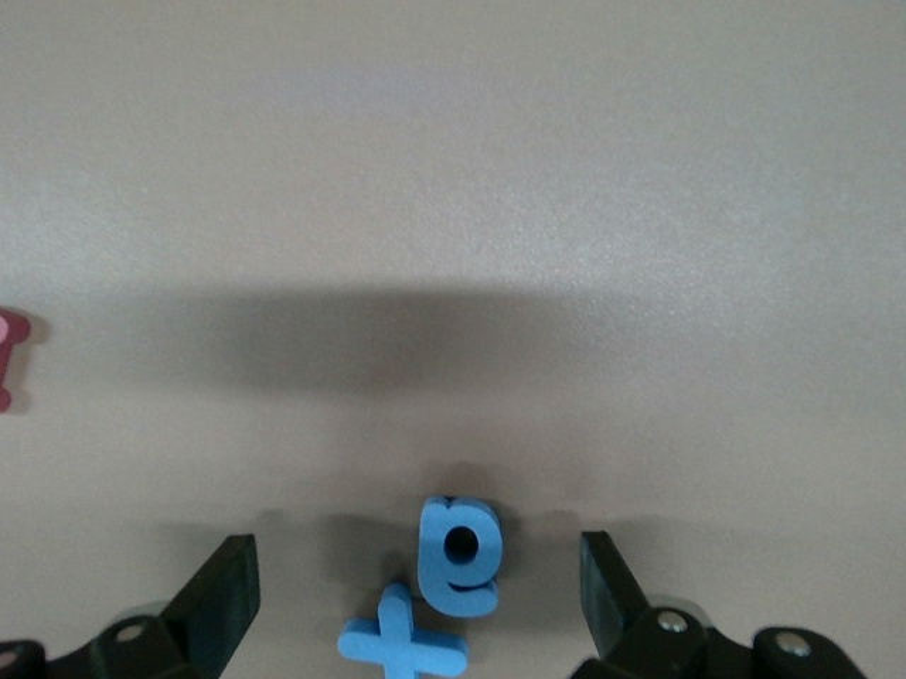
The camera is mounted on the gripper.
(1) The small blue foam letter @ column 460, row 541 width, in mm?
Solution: Around 23 mm
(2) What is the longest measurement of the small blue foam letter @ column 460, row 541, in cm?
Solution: Around 3.4 cm
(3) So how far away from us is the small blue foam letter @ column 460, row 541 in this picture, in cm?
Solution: Around 16.0 cm
